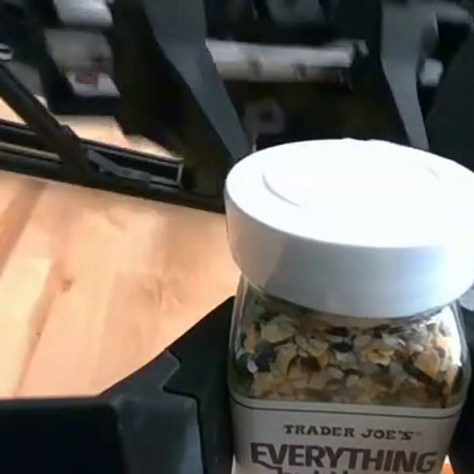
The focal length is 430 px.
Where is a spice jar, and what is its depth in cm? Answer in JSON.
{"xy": [358, 215], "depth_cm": 6.3}
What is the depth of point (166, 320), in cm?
40.8
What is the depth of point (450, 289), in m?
0.065
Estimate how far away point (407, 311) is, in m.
0.063
